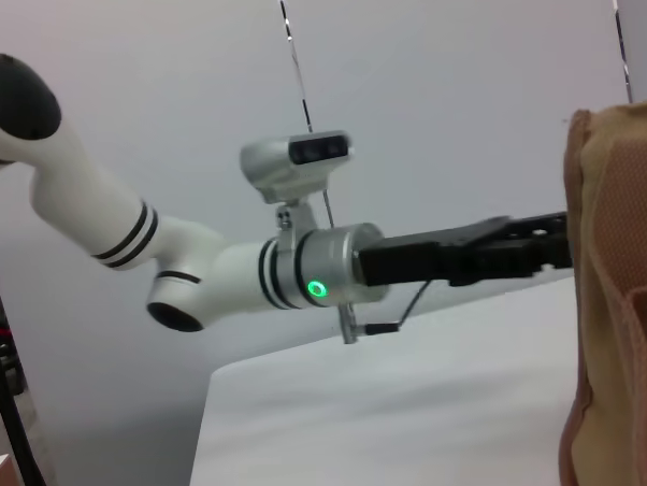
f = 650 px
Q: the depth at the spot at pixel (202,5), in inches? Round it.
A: It's 31in away.
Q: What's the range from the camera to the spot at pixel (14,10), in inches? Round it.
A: That's 30in.
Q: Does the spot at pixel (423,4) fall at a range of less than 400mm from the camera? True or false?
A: False
